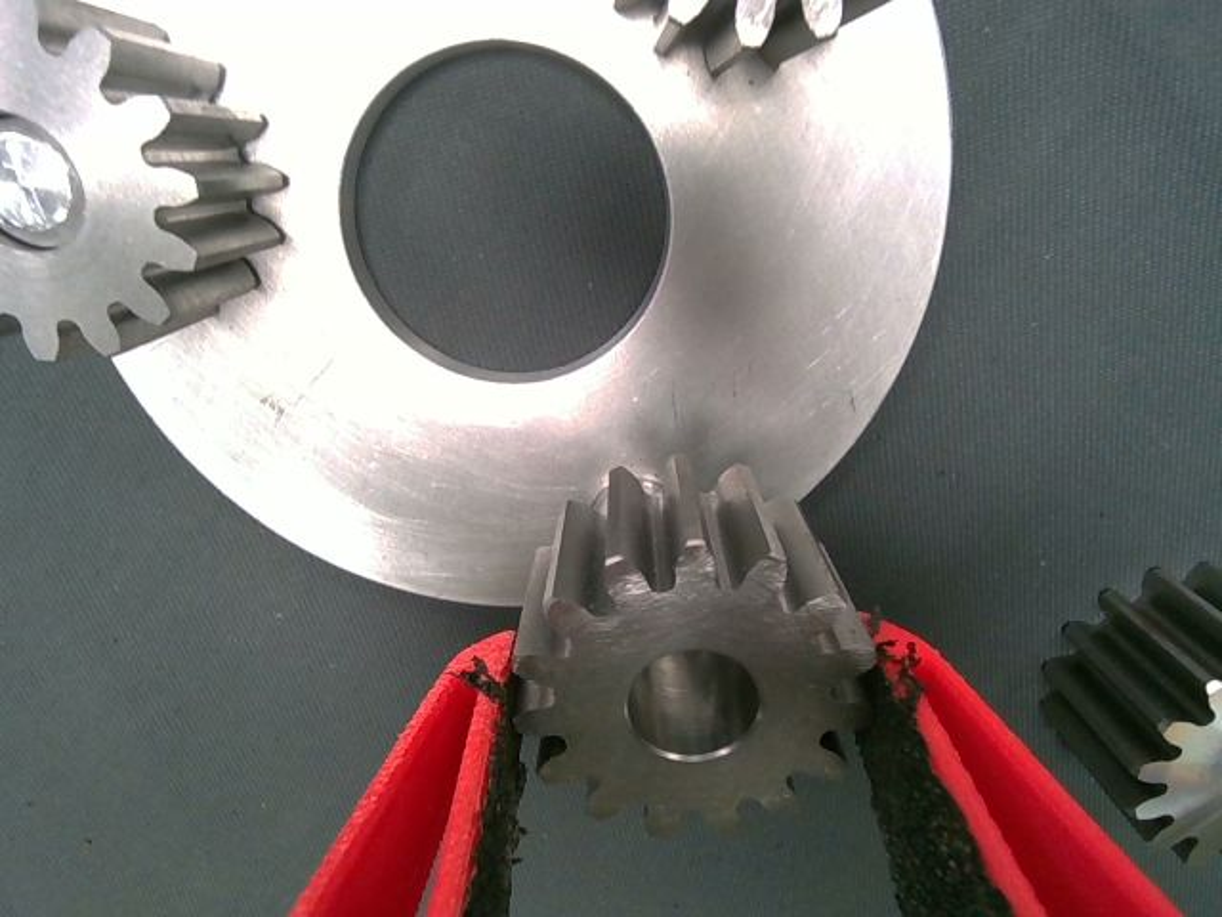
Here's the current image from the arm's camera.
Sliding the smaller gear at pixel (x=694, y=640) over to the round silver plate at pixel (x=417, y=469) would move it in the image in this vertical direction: up.
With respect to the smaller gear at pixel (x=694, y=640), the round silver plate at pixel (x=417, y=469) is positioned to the left in the frame.
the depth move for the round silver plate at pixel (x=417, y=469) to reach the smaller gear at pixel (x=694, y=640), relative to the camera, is closer
